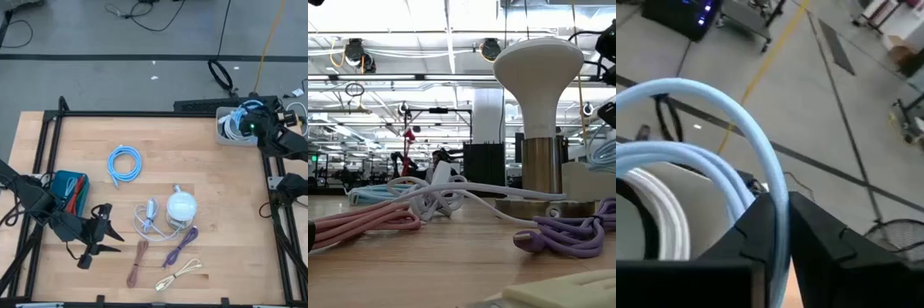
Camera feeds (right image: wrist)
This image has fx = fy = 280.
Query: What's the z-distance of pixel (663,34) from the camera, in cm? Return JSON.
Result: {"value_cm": 191.4}
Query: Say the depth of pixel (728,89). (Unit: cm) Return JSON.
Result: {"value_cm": 197.0}
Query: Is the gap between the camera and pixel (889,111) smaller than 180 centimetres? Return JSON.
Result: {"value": false}
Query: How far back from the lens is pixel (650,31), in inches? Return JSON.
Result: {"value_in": 73.1}
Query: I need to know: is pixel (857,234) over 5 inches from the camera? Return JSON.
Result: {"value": false}
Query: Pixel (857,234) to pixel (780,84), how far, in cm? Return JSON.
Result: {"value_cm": 249.0}
